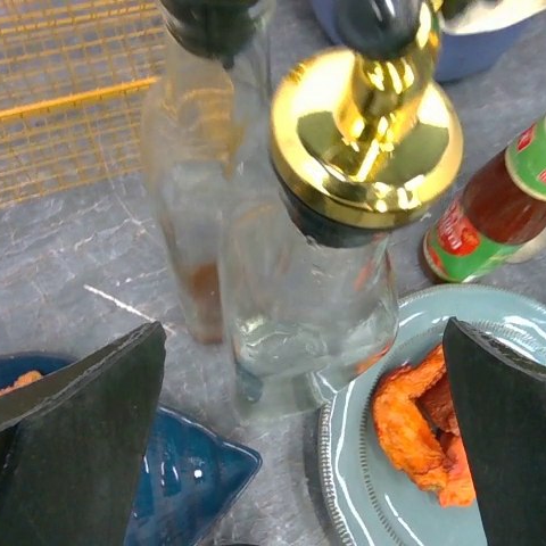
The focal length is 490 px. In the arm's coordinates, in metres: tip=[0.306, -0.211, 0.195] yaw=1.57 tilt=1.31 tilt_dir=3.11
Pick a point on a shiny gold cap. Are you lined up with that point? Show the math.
Shiny gold cap: at (365, 127)
Spot straight below the gripper: (303, 337)
Gap right in the picture ~ -0.001 m
Gap up in the picture ~ 0.009 m
Picture right, in the arm's axes = (cos(yaw), sin(yaw)) = (cos(1.57), sin(1.57)) = (0.001, 1.000)
Picture up, in the arm's axes = (-sin(yaw), cos(yaw)) = (-1.000, 0.001)
Move = gap right * picture right + gap up * picture up = -0.001 * (0.001, 1.000) + 0.009 * (-1.000, 0.001) = (-0.009, -0.001) m
Target = tip + move = (0.306, -0.211) + (-0.009, -0.001) = (0.297, -0.212) m
Distance to move = sqrt((-0.009)**2 + (-0.001)**2) = 0.009 m
Lined up (within 0.02 m)? 0.009 < 0.02, so yes
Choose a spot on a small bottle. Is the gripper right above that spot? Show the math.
Small bottle: at (519, 188)
Spot straight below the gripper: (303, 337)
Gap right in the picture ~ 0.120 m
Gap up in the picture ~ 0.103 m
Picture right, in the arm's axes = (cos(yaw), sin(yaw)) = (cos(1.57), sin(1.57)) = (0.001, 1.000)
Picture up, in the arm's axes = (-sin(yaw), cos(yaw)) = (-1.000, 0.001)
Move = gap right * picture right + gap up * picture up = 0.120 * (0.001, 1.000) + 0.103 * (-1.000, 0.001) = (-0.103, 0.120) m
Target = tip + move = (0.306, -0.211) + (-0.103, 0.120) = (0.203, -0.091) m
Distance to move = sqrt((-0.103)**2 + 0.120**2) = 0.158 m
Lined up (within 0.02 m)? 0.158 >= 0.02, so no
